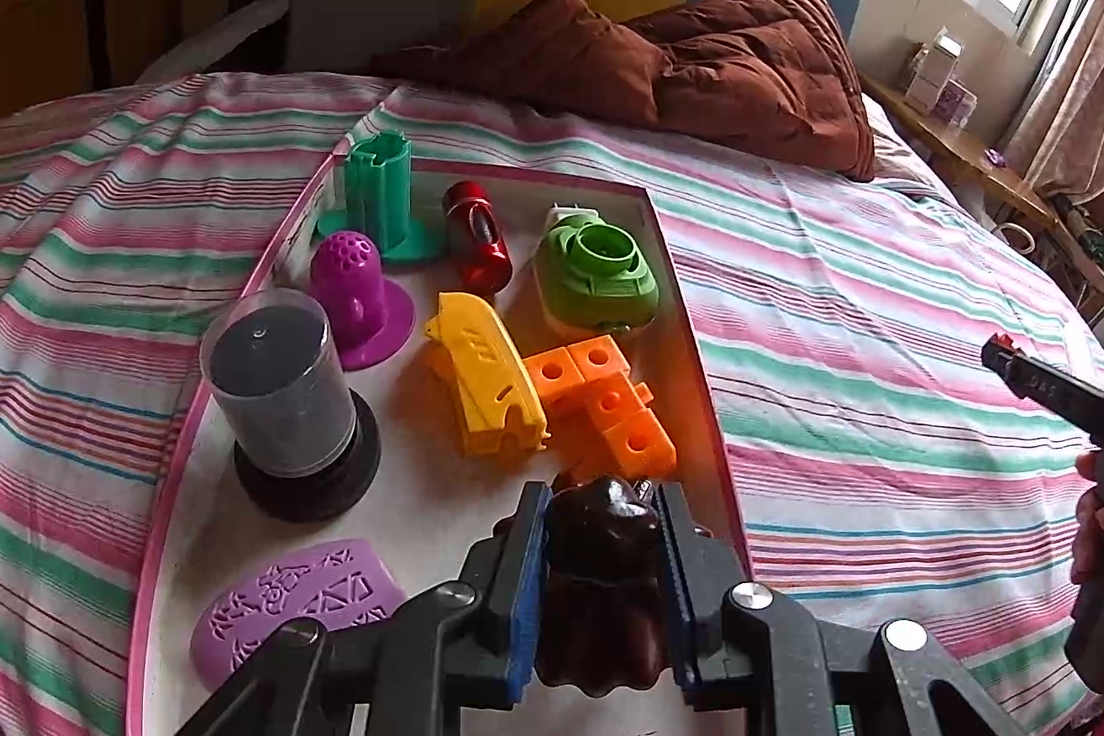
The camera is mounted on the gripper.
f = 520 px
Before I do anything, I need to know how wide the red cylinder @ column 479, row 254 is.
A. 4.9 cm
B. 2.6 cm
B.
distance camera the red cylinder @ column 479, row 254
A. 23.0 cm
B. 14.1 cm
A.
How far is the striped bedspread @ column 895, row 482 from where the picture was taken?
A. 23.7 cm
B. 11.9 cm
A.
